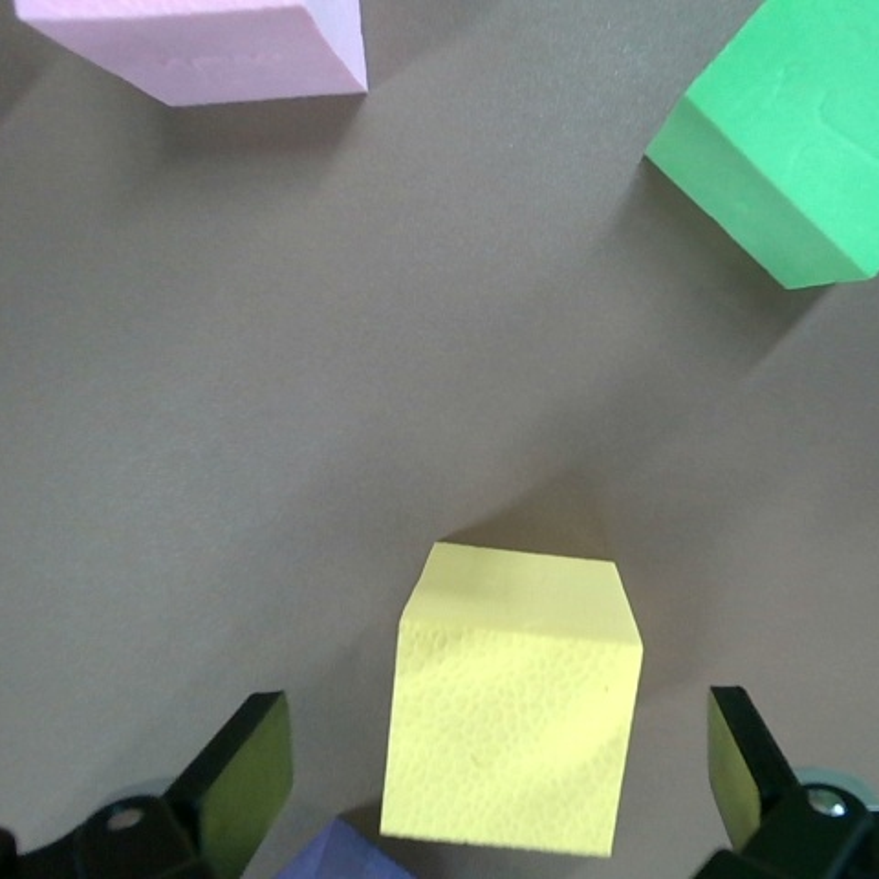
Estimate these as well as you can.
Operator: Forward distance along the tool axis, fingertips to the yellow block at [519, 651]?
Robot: 0.017 m.
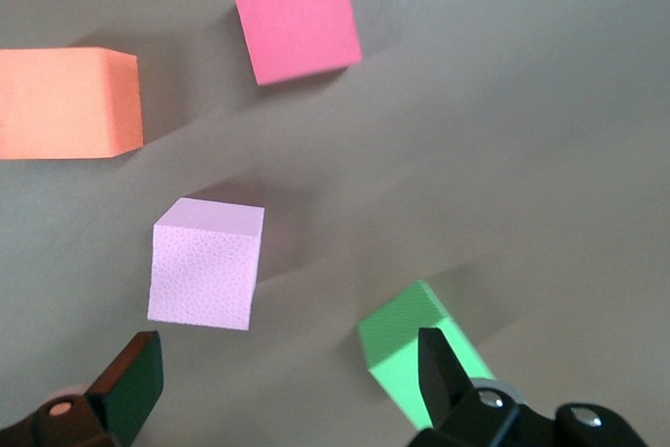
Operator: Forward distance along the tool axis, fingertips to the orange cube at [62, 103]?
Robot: 0.083 m.
